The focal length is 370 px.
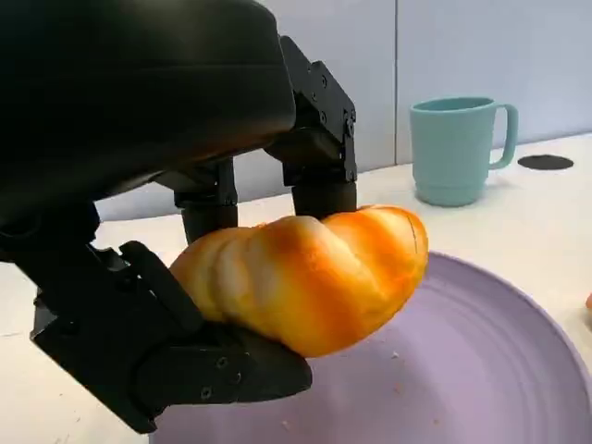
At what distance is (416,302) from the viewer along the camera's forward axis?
0.235 m

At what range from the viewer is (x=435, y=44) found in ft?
1.448

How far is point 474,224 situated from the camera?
337mm

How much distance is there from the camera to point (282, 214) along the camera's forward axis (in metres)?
0.407

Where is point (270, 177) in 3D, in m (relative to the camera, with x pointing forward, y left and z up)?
(0.477, 0.040, 0.061)

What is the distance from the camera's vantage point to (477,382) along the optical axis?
18.1 centimetres

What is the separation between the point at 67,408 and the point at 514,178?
465mm

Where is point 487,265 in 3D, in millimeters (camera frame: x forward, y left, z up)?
(278, -143, -32)

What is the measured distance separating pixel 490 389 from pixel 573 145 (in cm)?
45.8

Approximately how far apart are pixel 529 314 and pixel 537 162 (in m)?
0.342

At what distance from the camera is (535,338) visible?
0.597ft

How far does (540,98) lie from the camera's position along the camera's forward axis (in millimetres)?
502

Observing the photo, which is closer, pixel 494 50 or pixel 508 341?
pixel 508 341

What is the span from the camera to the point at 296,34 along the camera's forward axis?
1.337 feet

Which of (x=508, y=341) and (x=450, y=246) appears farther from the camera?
(x=450, y=246)

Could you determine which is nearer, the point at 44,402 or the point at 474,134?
the point at 44,402

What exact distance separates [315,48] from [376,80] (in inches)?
3.40

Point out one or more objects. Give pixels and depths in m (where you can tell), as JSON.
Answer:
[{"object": "plate", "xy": [499, 371], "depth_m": 0.182}, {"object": "bread", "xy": [309, 272]}]
